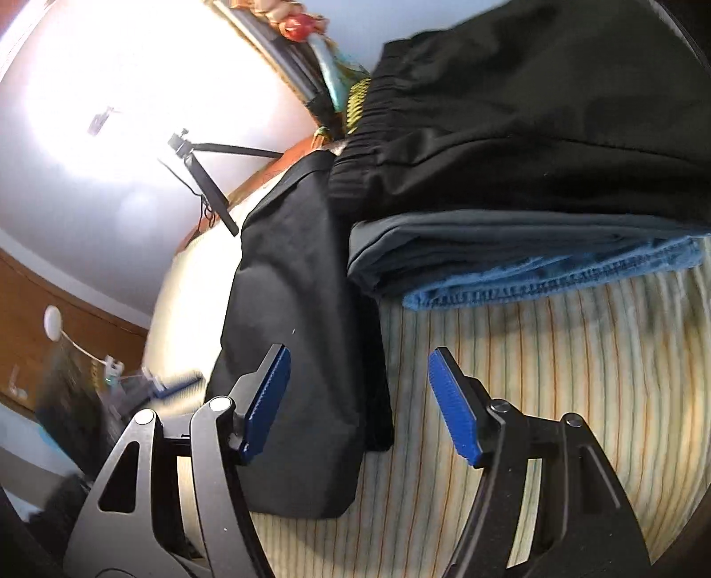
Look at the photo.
### Which one is farther, camera-wise: the spot at pixel x=243, y=98 or the spot at pixel x=249, y=148?
The spot at pixel x=249, y=148

### From the camera's point of view, is the spot at pixel x=565, y=358 or the spot at pixel x=236, y=126 farther away?
The spot at pixel x=236, y=126

### 200 cm — is the spot at pixel x=145, y=306 closer than that to the camera? True or false?
True

### depth check: the spot at pixel x=525, y=420 vs the spot at pixel x=297, y=119, which is farther
The spot at pixel x=297, y=119

### Please give distance of the spot at pixel x=525, y=420 from the spot at pixel x=297, y=119.
About 43.6 cm

